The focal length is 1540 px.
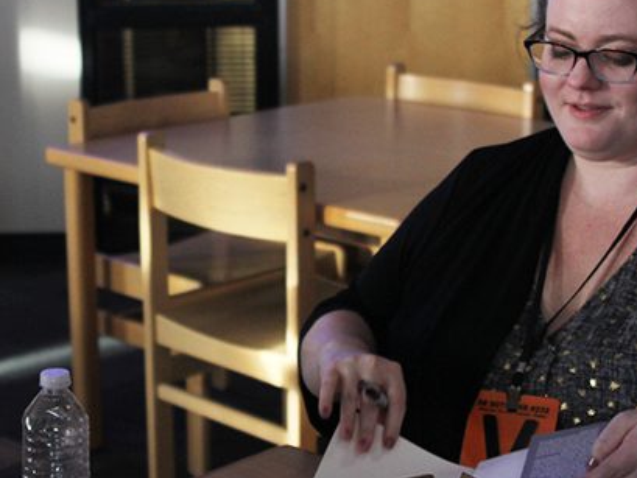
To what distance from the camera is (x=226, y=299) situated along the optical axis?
10.4 ft

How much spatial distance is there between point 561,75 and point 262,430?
137 cm

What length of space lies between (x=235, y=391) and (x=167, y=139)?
2.64 ft

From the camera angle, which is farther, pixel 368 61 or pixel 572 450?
pixel 368 61

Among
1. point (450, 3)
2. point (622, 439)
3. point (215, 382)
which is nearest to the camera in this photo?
point (622, 439)

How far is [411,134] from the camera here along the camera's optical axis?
137 inches

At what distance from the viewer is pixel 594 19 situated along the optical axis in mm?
1691

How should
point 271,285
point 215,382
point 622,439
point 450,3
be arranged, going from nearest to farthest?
1. point 622,439
2. point 271,285
3. point 215,382
4. point 450,3

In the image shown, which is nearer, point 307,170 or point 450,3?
point 307,170

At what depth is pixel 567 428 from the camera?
158 cm

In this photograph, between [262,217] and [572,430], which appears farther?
[262,217]

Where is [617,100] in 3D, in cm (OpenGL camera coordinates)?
(33, 15, -170)

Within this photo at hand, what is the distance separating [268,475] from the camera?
1.58 meters

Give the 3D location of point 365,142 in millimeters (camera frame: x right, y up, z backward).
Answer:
(103, 213, -3390)

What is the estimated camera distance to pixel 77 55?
17.3 ft

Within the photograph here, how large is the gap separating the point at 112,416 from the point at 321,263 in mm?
692

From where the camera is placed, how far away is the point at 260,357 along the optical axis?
9.42 ft

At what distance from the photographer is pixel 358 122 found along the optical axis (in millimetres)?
3646

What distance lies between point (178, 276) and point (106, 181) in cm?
216

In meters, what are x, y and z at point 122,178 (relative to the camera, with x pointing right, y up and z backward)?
(-0.41, 0.13, -3.17)

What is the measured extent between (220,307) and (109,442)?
0.69 m

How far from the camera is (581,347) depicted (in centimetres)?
168

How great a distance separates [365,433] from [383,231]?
3.93 feet
